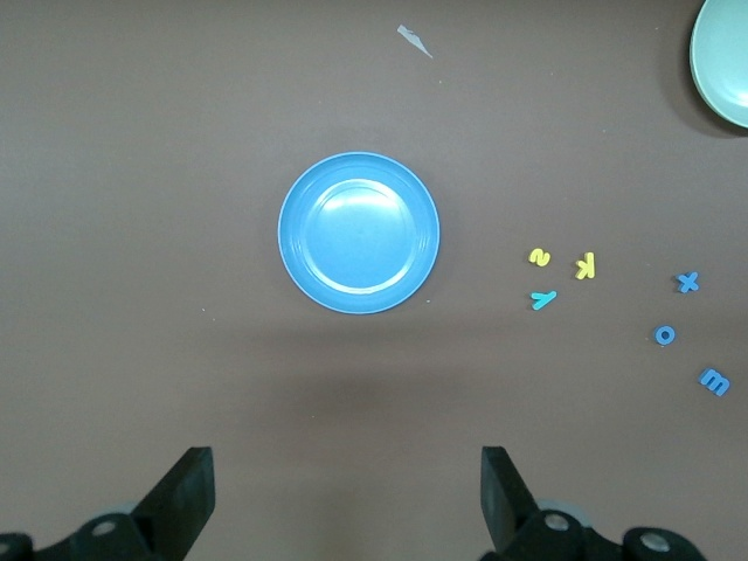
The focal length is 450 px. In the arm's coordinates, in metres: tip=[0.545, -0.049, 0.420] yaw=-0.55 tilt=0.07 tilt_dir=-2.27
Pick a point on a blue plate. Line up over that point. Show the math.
Blue plate: pixel (359, 219)
Going straight down, the gripper lands at: (373, 282)
Error right in the image ≈ -0.017 m
Error up in the image ≈ 0.079 m
Image right, in the arm's axes = (cos(yaw), sin(yaw)) = (cos(-0.55), sin(-0.55)) = (0.853, -0.523)
Image up, in the arm's axes = (-sin(yaw), cos(yaw)) = (0.523, 0.853)
Move = error right × image right + error up × image up = -0.017 × (0.853, -0.523) + 0.079 × (0.523, 0.853) = (0.027, 0.076) m
New position = tip + move = (0.545, -0.049) + (0.027, 0.076) = (0.572, 0.027) m
Length of the move = √(0.027² + 0.076²) = 0.081 m
Lined up before moving (within 0.02 m)? 0.081 ≥ 0.02, so no
